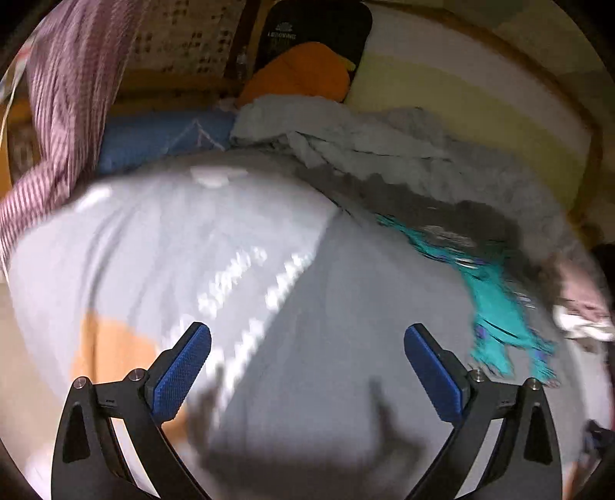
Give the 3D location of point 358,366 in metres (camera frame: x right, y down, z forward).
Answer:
(0.040, 0.085, 0.166)

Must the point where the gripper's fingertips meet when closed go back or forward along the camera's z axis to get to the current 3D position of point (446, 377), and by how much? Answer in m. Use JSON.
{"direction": "back", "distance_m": 0.066}

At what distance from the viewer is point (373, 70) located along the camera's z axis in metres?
0.822

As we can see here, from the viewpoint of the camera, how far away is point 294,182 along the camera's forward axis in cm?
47.1

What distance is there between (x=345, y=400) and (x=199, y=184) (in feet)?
1.263

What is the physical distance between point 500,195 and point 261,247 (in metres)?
0.850

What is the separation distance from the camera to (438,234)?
45.3 centimetres

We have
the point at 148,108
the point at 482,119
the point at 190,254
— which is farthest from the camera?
the point at 482,119

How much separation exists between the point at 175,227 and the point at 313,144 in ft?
1.630

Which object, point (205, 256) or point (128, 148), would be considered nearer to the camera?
point (205, 256)

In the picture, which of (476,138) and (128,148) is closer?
(128,148)

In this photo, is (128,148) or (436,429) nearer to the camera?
(436,429)

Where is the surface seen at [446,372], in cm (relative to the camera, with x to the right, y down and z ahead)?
(5.0, 4.1, 6.6)

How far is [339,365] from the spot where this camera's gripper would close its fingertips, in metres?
0.063

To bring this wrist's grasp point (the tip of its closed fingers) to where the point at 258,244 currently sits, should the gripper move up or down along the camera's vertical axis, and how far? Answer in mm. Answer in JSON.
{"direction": "up", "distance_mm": 49}

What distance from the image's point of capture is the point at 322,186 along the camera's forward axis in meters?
0.474

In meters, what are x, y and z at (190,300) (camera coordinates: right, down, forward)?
(-0.096, 0.037, 0.178)

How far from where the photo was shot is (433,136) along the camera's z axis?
749 millimetres

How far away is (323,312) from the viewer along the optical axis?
0.670ft

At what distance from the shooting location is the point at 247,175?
1.468 ft

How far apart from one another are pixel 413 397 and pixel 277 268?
17.5 centimetres

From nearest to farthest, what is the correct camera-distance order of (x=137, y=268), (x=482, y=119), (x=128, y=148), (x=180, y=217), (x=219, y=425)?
1. (x=219, y=425)
2. (x=137, y=268)
3. (x=180, y=217)
4. (x=128, y=148)
5. (x=482, y=119)

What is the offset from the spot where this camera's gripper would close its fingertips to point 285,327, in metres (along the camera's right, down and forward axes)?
(-0.017, 0.021, 0.052)

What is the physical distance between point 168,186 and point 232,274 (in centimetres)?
23.8

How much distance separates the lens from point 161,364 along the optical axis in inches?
2.75

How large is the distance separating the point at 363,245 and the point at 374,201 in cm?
19.5

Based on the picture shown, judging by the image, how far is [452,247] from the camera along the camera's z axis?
1.337 ft
